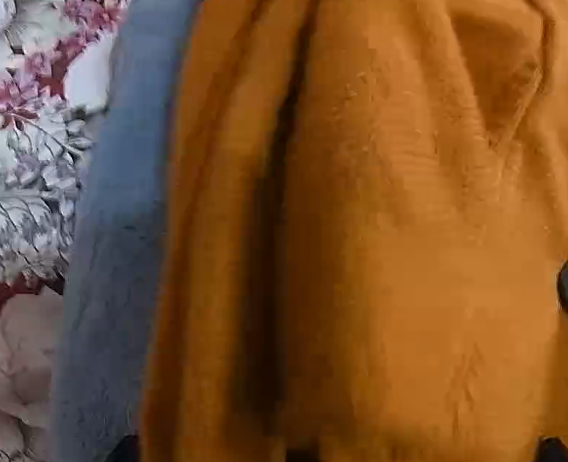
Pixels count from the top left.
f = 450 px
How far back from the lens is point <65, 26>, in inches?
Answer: 6.8
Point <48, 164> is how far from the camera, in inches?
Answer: 6.2
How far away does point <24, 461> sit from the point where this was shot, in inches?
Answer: 4.6
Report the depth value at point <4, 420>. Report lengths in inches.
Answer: 4.7
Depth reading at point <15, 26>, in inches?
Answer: 6.5
